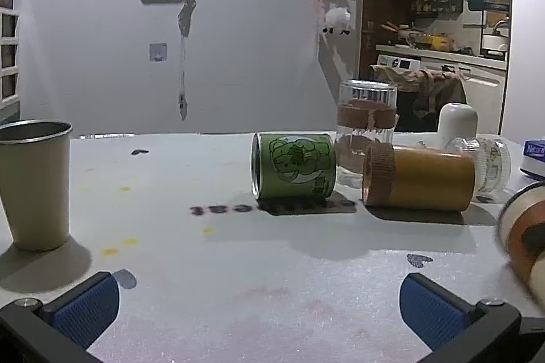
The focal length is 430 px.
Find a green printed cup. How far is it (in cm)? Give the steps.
Position in the image: (290, 165)
Edges: (293, 133), (293, 197)
Apparent size = 197 - 133 = 64 px
True size: about 6.7 cm
Distance = focal length * true size / apparent size = 430 * 6.7 / 64 = 45.0 cm
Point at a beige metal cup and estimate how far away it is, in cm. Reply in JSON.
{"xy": [30, 153], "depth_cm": 29.6}
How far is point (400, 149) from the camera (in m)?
0.434
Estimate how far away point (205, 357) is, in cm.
23.3
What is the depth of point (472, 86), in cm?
212.5
